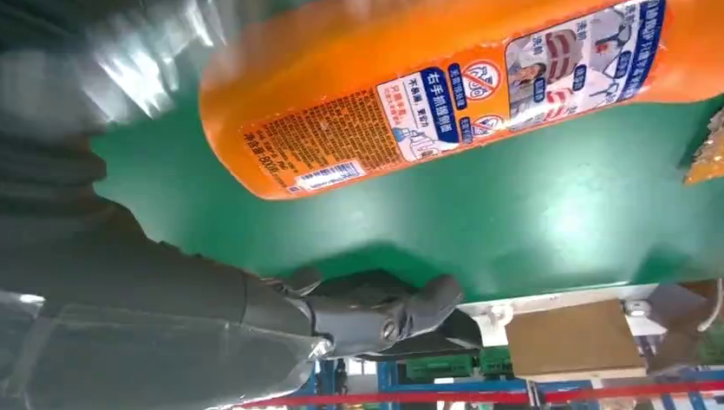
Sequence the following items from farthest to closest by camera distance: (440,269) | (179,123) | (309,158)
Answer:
(440,269) > (179,123) > (309,158)

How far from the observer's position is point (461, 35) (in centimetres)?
13.1

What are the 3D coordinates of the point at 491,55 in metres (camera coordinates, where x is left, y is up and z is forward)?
(-0.047, 0.054, 0.135)

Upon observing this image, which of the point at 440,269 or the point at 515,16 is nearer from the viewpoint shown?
the point at 515,16

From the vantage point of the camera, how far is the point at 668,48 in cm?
13.1

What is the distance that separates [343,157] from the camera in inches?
6.77

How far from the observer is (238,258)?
47.6 centimetres

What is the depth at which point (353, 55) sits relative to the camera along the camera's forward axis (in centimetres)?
14.0

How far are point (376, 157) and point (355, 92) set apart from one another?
3.5 centimetres

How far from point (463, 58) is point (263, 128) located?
0.281 ft

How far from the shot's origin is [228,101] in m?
0.159

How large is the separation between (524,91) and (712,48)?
0.203 ft

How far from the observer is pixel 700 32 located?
0.126 m

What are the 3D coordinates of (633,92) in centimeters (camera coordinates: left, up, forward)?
(-10.8, 4.5, 14.8)

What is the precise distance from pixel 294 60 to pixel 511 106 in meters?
0.088

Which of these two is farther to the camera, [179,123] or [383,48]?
[179,123]

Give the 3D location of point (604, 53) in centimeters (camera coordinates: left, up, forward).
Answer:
(-8.8, 5.5, 13.4)

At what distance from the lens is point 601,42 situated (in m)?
0.131

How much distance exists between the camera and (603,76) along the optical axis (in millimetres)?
141

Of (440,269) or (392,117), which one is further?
(440,269)

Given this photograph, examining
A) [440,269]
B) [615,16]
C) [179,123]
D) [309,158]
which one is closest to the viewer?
[615,16]

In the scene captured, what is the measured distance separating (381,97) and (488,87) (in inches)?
1.64

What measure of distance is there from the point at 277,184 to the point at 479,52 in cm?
10.9
